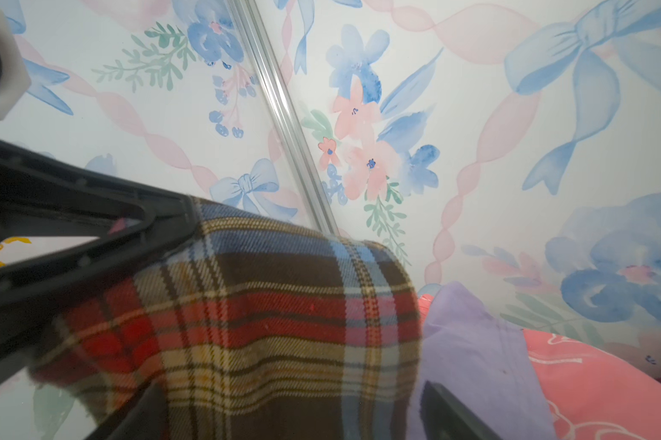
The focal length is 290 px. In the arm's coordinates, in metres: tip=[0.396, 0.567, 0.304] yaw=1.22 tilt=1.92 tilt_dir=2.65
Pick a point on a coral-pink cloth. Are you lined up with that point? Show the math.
Coral-pink cloth: at (622, 417)
Going straight down, the gripper lands at: (289, 399)
Gap right in the image ~ 0.185 m
Gap up in the image ~ 0.094 m (measured parallel to the ground, though from here the point appears below the landing spot)
Image right, in the arm's axes = (cos(yaw), sin(yaw)) = (cos(1.22), sin(1.22)) = (0.344, 0.939)
Image up, in the arm's axes = (-sin(yaw), cos(yaw)) = (-0.939, 0.344)
Move = gap right * image right + gap up * image up = 0.185 * (0.344, 0.939) + 0.094 * (-0.939, 0.344) = (-0.025, 0.206) m
New position = tip + move = (0.396, 0.567) + (-0.025, 0.206) = (0.371, 0.773) m
Length of the move = sqrt((-0.025)**2 + 0.206**2) = 0.208 m
Lined up (within 0.02 m)? 0.208 >= 0.02, so no
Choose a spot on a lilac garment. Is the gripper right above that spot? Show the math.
Lilac garment: at (474, 348)
Going straight down, the gripper lands at: (289, 399)
Gap right in the image ~ 0.126 m
Gap up in the image ~ 0.142 m
Image right, in the arm's axes = (cos(yaw), sin(yaw)) = (cos(1.22), sin(1.22)) = (0.344, 0.939)
Image up, in the arm's axes = (-sin(yaw), cos(yaw)) = (-0.939, 0.344)
Move = gap right * image right + gap up * image up = 0.126 * (0.344, 0.939) + 0.142 * (-0.939, 0.344) = (-0.090, 0.167) m
New position = tip + move = (0.396, 0.567) + (-0.090, 0.167) = (0.306, 0.734) m
Length of the move = sqrt((-0.090)**2 + 0.167**2) = 0.190 m
Lined up (within 0.02 m)? 0.190 >= 0.02, so no
